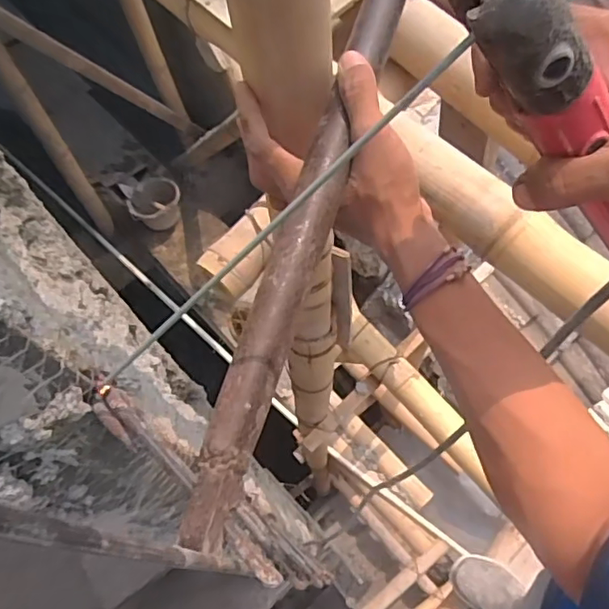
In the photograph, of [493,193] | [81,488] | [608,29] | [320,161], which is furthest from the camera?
[493,193]

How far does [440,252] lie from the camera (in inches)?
13.93

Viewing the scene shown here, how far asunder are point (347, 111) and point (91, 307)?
0.261 metres

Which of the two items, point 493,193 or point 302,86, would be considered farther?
point 493,193

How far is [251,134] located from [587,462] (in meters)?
0.292

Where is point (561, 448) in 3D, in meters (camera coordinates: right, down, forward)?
(0.147, 0.083, 0.308)

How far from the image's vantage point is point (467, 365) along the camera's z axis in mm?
339

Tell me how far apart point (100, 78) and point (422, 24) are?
2047mm

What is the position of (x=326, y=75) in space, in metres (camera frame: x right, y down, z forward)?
(0.016, -0.149, 0.376)

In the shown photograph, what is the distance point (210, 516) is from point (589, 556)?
0.197 m

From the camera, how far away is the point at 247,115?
387 mm

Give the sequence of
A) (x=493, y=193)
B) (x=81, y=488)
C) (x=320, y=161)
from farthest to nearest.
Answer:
(x=493, y=193) > (x=81, y=488) > (x=320, y=161)

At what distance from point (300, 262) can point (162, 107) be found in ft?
8.512

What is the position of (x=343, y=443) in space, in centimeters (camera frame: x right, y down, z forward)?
(18.1, 61.7, 246.1)

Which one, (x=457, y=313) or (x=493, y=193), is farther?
(x=493, y=193)

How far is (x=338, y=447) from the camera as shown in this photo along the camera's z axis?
8.040 feet

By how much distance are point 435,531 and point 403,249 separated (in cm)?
229.8

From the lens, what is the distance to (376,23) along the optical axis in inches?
15.52

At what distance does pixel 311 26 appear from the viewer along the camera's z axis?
341mm

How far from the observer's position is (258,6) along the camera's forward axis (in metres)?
0.322

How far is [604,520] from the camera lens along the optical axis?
11.30 inches

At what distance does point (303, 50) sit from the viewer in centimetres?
35.5

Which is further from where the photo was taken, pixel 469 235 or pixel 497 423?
pixel 469 235
